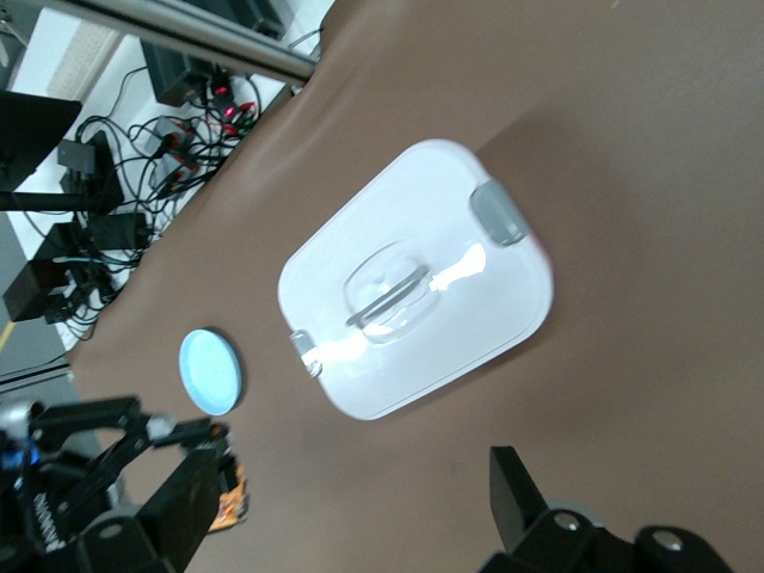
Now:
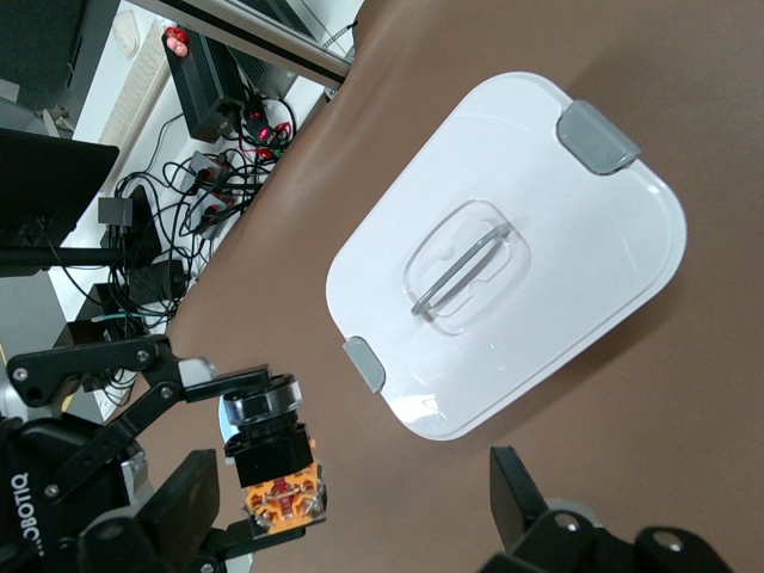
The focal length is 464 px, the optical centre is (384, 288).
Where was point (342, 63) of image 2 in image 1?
[305, 65]
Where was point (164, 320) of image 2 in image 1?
[127, 268]
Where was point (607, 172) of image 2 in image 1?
[501, 244]
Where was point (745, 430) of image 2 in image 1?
[588, 425]
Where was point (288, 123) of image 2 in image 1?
[253, 103]
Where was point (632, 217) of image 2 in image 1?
[514, 282]
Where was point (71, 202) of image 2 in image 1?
[32, 151]
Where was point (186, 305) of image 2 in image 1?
[149, 258]
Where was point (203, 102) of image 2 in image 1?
[169, 69]
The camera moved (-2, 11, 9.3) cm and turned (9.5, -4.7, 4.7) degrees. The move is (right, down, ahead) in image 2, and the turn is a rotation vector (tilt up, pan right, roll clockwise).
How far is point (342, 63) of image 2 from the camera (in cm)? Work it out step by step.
Match in image 1: (305, 65)
Lens distortion: small
Without the rotation = (305, 65) rotated by (-9.5, 4.7, -4.7) degrees = (334, 160)
Shift in y = 160 - 63 = 97 px
Pixels from centre = 160 - 288 = -128 px
Depth = (focal length × move down - pixels from centre × move ahead) / shift = (464 × 11 - (-128) × 9.3) / 97 = (5104 - (-1190.4)) / 97 = 6294.4 / 97 = 64.9 cm
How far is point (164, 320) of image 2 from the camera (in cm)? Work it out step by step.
Match in image 1: (127, 268)
Lens distortion: small
Without the rotation = (127, 268) rotated by (-9.5, 4.7, -4.7) degrees = (175, 363)
Shift in y = 363 - 320 = 43 px
Pixels from centre = 363 - 288 = 75 px
Depth = (focal length × move down - pixels from centre × move ahead) / shift = (464 × 11 - 75 × 9.3) / 43 = (5104 - 697.5) / 43 = 4406.5 / 43 = 102.5 cm
